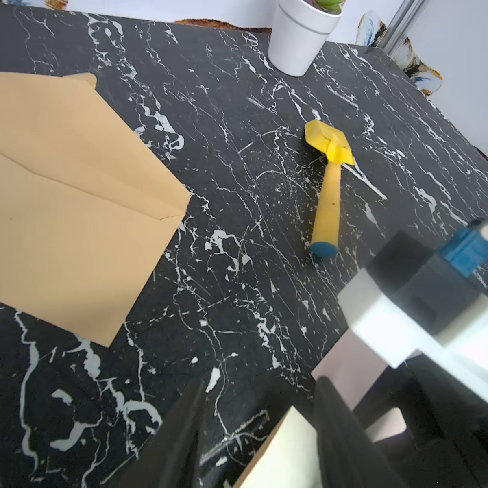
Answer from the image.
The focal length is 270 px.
Prompt: Robot, how far up or down in your own frame do you need to shift to line up with the cream envelope at x=30, y=202?
Response: Up by 0.021 m.

Prompt: Need to align with the yellow toy hammer: what's my horizontal and vertical correction?
Response: Right by 0.073 m and up by 0.042 m.

Prompt: How far forward is the yellow toy hammer, measured from the fingertips along where the gripper points?
Response: 0.266 m.

Prompt: Figure out whether the cream envelope at x=30, y=202 lies left or right of the hand.
Response: Left.

Prompt: Project the fingertip-to-cream envelope at x=30, y=202 vector onto the approach axis: how long is it?
Response: 0.122 m.

